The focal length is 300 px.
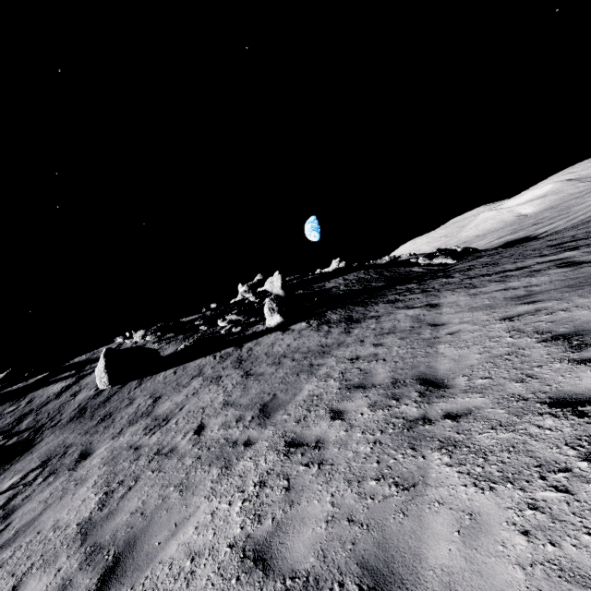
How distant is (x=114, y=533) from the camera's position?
16.3 feet

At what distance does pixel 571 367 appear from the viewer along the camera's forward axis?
414 cm

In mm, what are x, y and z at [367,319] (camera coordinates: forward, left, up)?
(14383, -3483, -1146)

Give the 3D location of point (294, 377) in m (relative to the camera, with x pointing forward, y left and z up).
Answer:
(9.47, 0.04, -2.62)

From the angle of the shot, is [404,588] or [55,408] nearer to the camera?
[404,588]

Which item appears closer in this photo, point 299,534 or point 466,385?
point 299,534

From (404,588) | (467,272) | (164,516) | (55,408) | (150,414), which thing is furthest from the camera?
(467,272)

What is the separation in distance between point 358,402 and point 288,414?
1827 millimetres

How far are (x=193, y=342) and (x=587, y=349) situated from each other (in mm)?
17886

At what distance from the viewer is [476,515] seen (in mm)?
2660

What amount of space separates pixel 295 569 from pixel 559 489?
8.26ft

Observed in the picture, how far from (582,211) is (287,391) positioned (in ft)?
285

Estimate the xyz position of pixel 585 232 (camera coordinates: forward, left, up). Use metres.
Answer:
(16.97, -16.68, 3.63)

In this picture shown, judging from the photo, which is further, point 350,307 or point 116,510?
point 350,307

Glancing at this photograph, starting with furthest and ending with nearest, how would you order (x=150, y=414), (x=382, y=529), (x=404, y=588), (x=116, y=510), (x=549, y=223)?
(x=549, y=223) > (x=150, y=414) > (x=116, y=510) > (x=382, y=529) > (x=404, y=588)

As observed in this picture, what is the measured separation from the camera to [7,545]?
5.97 metres

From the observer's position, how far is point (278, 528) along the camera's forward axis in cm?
355

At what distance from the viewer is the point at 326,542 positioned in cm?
307

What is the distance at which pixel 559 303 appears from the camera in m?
6.53

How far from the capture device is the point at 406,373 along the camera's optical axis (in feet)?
21.3

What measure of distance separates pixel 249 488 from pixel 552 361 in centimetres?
507

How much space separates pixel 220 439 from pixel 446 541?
18.2 ft

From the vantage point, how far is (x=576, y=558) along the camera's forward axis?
2.02 m
